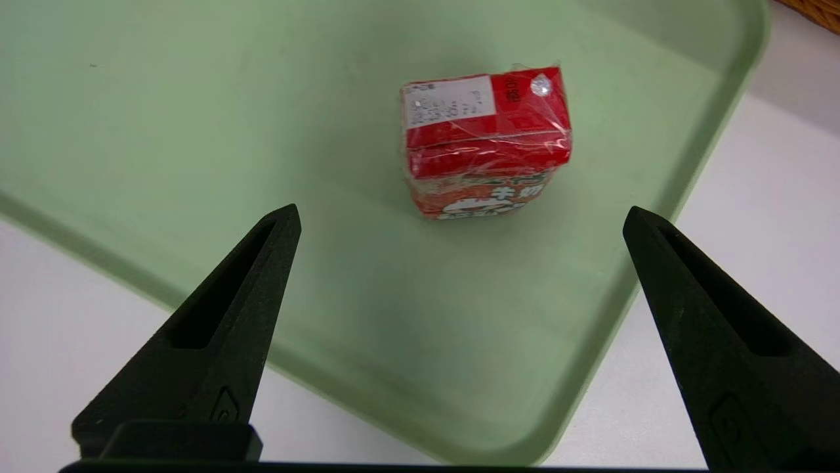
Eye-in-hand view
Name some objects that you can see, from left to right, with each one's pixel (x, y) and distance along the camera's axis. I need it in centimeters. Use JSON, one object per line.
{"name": "green plastic tray", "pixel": [143, 139], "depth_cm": 21.5}
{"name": "red snack box", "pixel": [485, 144], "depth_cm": 11.7}

